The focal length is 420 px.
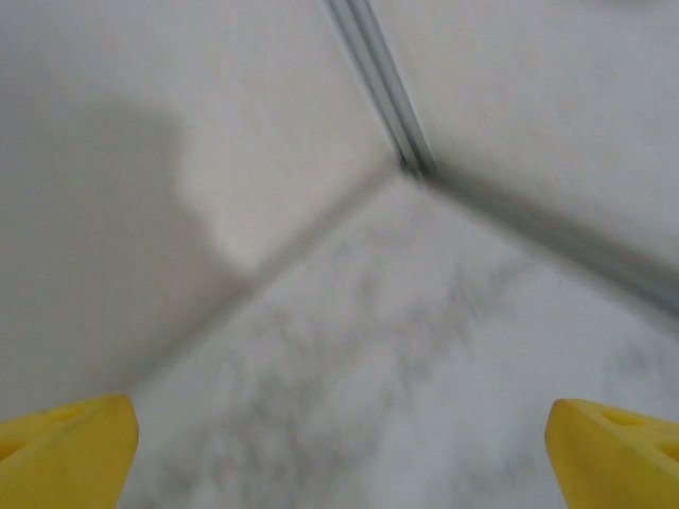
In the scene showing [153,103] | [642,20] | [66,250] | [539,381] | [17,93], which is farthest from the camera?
[66,250]

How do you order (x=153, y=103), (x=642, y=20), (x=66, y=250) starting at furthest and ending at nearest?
(x=66, y=250) → (x=153, y=103) → (x=642, y=20)

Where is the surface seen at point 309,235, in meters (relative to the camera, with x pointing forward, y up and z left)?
(0.564, 0.030, 0.040)

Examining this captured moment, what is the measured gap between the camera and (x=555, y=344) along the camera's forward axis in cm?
33.6

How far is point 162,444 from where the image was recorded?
0.45 m

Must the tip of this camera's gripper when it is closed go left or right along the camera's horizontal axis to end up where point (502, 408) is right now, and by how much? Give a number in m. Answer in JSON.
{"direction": "right", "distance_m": 0.126}

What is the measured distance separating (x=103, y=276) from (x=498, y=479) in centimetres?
44.5

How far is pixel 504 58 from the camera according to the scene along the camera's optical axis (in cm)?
34.0

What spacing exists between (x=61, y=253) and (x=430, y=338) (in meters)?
0.39

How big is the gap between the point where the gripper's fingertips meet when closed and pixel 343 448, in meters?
0.30

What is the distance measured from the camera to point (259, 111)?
473 millimetres

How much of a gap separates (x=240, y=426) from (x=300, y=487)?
98 millimetres

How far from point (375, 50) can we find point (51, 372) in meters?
0.54

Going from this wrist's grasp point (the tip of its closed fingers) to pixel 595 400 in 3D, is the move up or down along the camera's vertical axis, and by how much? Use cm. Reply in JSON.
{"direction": "down", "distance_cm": 6.7}

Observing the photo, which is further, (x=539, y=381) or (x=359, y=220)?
(x=359, y=220)

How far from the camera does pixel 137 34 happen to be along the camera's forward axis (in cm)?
38.1

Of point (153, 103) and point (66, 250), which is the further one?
point (66, 250)

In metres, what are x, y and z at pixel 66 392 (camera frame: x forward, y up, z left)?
(0.525, -0.172, 0.347)

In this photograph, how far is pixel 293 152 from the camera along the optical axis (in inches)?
20.36

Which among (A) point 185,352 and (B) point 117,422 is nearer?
(B) point 117,422

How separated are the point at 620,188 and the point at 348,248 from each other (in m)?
0.28

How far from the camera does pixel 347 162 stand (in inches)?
22.17

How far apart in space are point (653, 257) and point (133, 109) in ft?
1.62

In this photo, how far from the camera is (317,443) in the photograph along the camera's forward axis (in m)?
0.37

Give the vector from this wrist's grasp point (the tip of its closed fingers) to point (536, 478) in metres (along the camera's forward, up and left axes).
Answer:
(0.193, -0.117, -0.136)

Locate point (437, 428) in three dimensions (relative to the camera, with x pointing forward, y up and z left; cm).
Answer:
(33.6, -13.8, -7.9)

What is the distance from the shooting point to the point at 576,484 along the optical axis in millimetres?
83
